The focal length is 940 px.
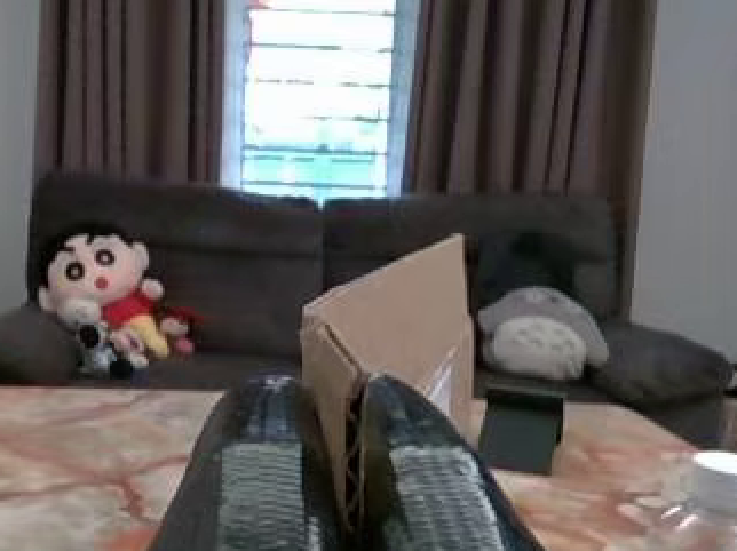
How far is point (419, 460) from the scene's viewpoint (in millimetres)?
72

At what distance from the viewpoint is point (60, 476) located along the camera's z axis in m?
0.71

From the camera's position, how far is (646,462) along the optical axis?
867 millimetres

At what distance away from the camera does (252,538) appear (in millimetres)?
62

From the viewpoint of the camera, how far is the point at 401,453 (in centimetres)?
7.4

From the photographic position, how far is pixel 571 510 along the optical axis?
0.73 meters

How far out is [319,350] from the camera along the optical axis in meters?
0.10

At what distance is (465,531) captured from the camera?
0.213 ft

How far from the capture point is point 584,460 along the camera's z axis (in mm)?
860
